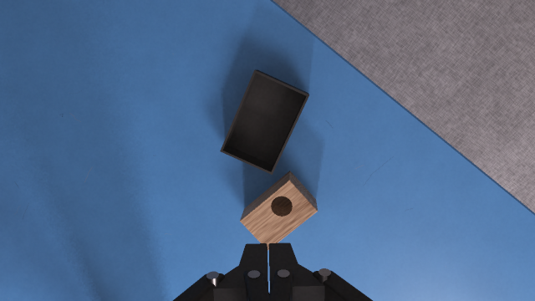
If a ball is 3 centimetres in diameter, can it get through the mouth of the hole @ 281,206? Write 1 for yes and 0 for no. 0
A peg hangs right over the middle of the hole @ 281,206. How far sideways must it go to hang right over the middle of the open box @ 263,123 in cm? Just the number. 8
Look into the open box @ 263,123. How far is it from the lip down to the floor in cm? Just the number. 3
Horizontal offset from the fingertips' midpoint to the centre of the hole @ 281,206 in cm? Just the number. 6
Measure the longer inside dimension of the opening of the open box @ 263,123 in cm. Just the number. 8
